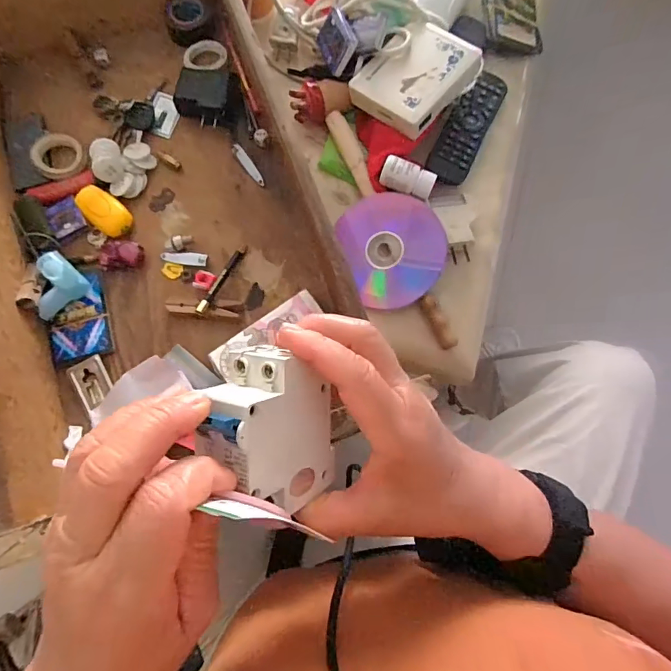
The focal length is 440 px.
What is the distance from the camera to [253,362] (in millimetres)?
212

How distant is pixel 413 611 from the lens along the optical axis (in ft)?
0.79

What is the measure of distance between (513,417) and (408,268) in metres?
0.23

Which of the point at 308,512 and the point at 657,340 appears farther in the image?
the point at 657,340

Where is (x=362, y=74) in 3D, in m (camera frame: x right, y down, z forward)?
(0.027, -0.264, 0.447)

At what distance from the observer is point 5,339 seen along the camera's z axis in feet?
1.17

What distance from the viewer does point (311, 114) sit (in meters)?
0.47

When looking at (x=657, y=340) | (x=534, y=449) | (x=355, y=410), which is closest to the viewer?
(x=355, y=410)

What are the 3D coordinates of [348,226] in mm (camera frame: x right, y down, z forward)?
(14, -111, 448)

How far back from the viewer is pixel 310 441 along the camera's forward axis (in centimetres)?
22.3

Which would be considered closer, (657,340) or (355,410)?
(355,410)

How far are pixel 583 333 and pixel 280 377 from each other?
0.97 metres

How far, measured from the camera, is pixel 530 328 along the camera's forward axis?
44.53 inches

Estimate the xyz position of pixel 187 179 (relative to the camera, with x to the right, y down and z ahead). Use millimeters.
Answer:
(-154, -162, 459)

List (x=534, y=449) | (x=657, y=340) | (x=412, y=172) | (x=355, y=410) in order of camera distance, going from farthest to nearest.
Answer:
1. (x=657, y=340)
2. (x=534, y=449)
3. (x=412, y=172)
4. (x=355, y=410)

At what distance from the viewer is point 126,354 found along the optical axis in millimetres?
411

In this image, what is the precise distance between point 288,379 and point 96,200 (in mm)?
333

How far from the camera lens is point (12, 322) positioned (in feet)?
1.22

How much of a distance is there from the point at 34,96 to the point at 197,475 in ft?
1.71

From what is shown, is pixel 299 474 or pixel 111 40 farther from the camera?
pixel 111 40

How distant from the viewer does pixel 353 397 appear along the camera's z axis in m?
0.20

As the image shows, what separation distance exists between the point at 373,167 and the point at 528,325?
0.85 metres

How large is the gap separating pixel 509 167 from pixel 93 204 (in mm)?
441
